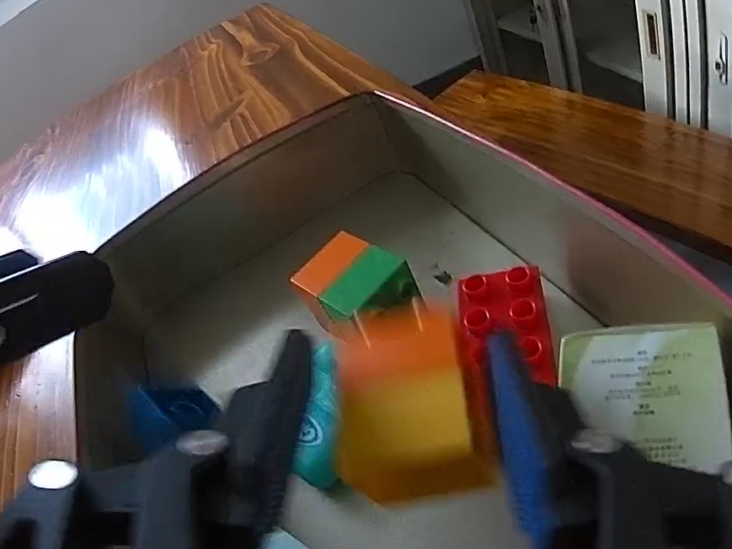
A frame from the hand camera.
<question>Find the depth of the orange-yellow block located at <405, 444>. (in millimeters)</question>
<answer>approx. 96 mm</answer>
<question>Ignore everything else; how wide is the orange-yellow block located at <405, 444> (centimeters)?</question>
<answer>approx. 2.7 cm</answer>
